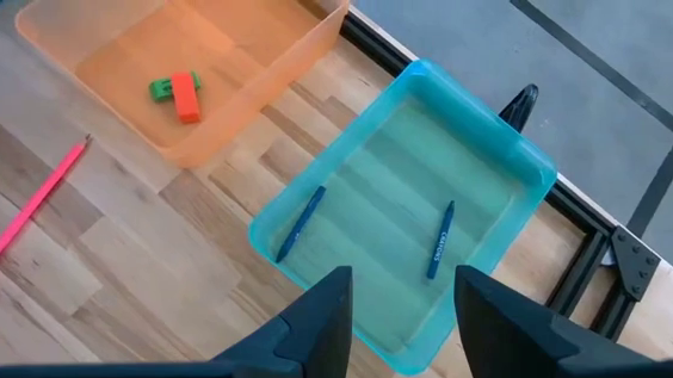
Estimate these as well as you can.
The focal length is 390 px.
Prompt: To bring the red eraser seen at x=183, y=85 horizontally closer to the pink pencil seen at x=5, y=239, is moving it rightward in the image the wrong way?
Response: Yes

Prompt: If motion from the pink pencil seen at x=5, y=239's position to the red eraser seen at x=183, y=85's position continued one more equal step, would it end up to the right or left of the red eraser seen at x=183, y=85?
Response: Right

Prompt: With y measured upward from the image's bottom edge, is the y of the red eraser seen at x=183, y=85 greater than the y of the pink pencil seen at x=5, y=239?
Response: Yes

